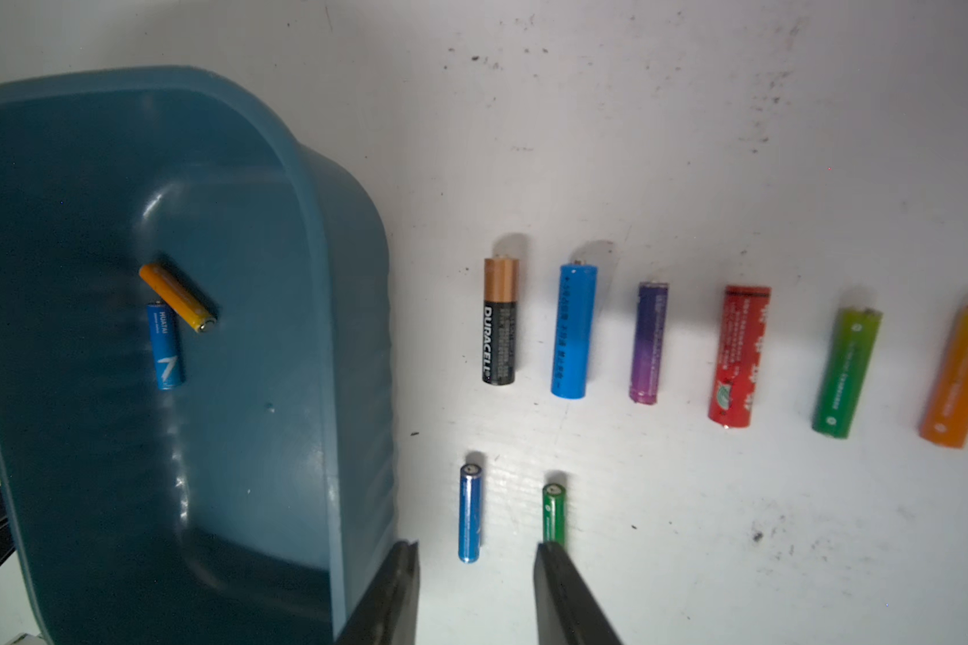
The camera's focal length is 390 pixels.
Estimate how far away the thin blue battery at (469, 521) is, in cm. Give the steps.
True size ≈ 4.5 cm
Edge pixels: (468, 563), (471, 463)
Apparent size = √((471 − 468)² + (563 − 463)²) = 100 px
Depth = focal length × true size / apparent size = 390 × 4.5 / 100 = 17.6 cm
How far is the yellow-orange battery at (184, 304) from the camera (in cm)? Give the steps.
True size ≈ 4.2 cm
Edge pixels: (144, 265), (207, 326)
Apparent size = √((207 − 144)² + (326 − 265)²) = 88 px
Depth = focal length × true size / apparent size = 390 × 4.2 / 88 = 18.6 cm
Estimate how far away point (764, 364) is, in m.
0.144
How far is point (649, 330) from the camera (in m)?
0.144
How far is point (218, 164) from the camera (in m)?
0.177
